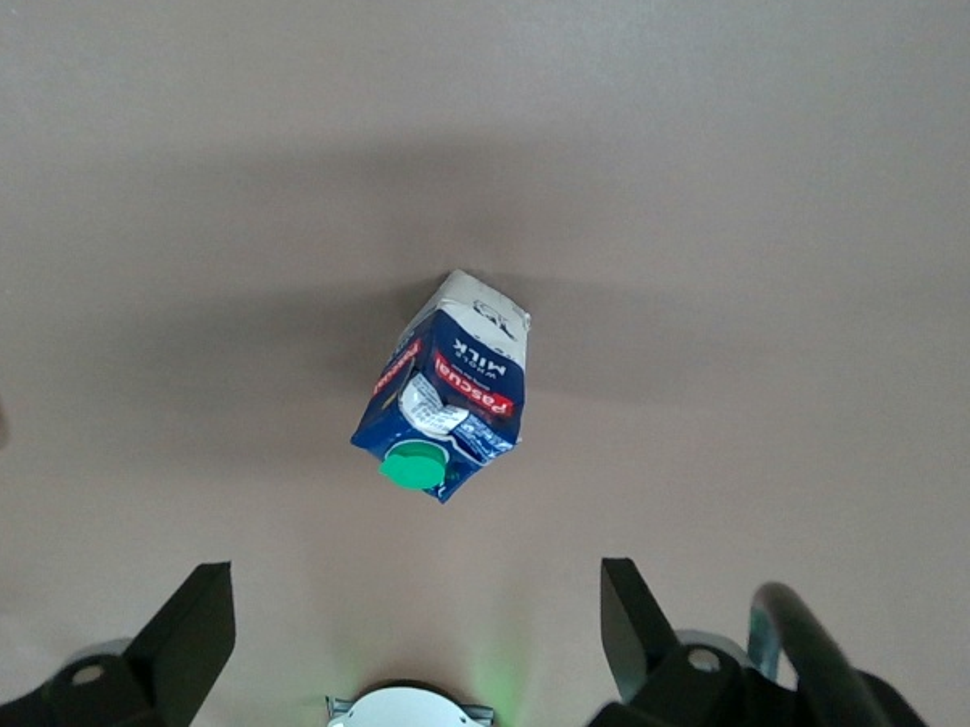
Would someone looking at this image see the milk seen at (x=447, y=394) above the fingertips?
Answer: Yes
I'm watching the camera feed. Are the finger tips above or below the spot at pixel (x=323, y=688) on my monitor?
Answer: Above
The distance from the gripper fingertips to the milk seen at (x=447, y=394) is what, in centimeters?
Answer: Approx. 16.5 cm
